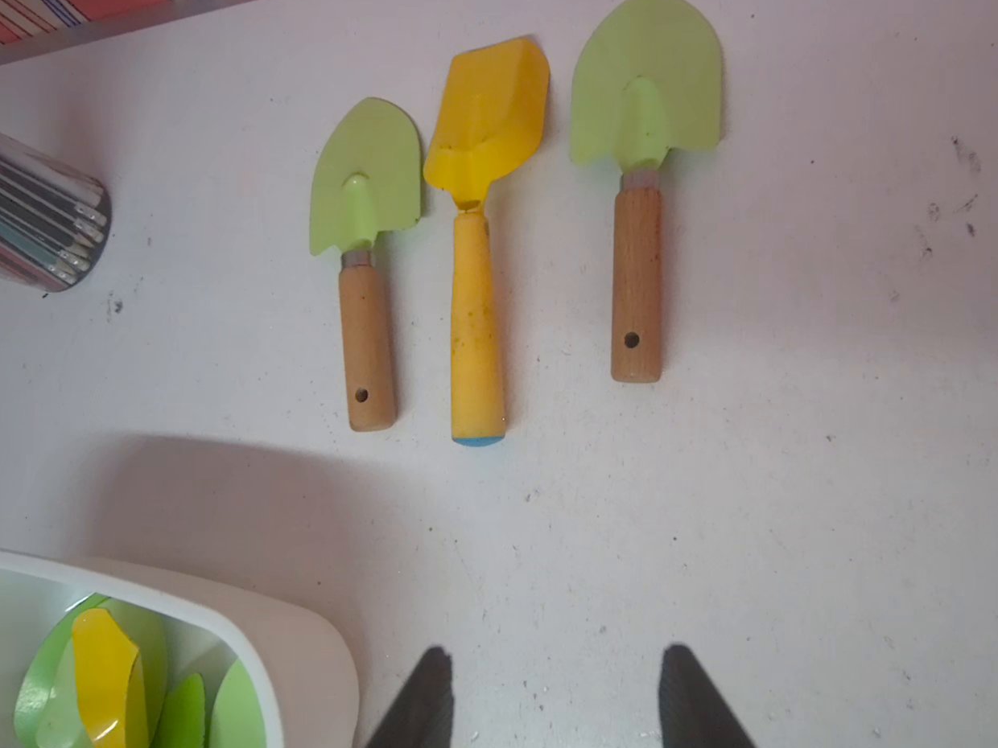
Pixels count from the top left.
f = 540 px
Prompt: Someone meant to say 'the left one' of the green shovel @ (651, 60) and the wooden handle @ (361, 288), as the camera sees them, but said 'the right one' by mistake. Which did they intend, the green shovel @ (651, 60) or the wooden handle?
Response: the wooden handle

Prompt: Which way does the green shovel @ (651, 60) slide in the picture if it's pulled away from the wooden handle, right or left?
Response: right

Prompt: If this image loads line by line from the bottom up, which of the green shovel @ (651, 60) or the wooden handle appears on screen first?
Response: the wooden handle

